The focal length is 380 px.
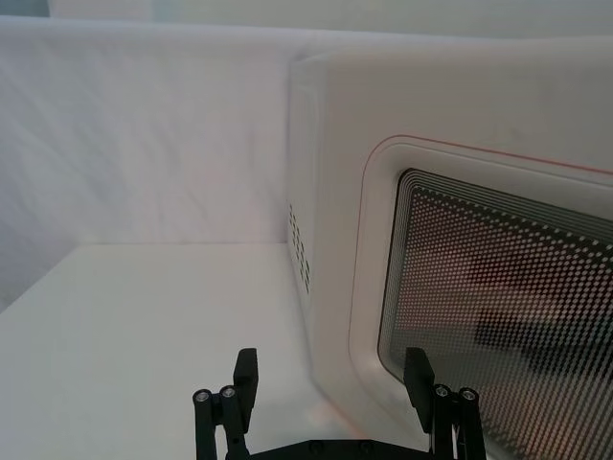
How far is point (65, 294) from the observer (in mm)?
433

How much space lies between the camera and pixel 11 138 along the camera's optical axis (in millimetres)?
487

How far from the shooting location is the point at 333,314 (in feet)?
0.884

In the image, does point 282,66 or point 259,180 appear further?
point 259,180

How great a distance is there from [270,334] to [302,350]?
39 millimetres

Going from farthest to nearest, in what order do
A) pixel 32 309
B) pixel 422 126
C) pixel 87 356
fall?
pixel 32 309
pixel 87 356
pixel 422 126

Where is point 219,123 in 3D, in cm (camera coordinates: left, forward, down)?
(11.9, 50.0, -14.1)

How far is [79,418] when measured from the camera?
0.287 metres

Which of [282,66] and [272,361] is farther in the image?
[282,66]

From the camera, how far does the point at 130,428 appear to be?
0.281 m

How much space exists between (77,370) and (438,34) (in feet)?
2.143

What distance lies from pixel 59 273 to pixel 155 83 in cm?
26.8

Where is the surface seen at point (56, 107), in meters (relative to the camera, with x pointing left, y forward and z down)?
(0.321, 0.477, -0.155)

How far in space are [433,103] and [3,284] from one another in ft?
2.214

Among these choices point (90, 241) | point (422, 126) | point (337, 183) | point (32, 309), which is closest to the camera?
point (422, 126)

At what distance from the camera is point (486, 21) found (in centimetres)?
60.4

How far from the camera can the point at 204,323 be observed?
400 millimetres

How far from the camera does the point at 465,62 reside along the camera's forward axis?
0.443ft

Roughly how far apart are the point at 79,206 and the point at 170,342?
0.944ft

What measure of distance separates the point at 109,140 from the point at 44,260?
21.8cm

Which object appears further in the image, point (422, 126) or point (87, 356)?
point (87, 356)

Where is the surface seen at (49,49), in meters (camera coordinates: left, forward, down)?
(0.312, 0.450, -0.216)

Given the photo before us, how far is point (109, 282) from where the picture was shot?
1.510 feet
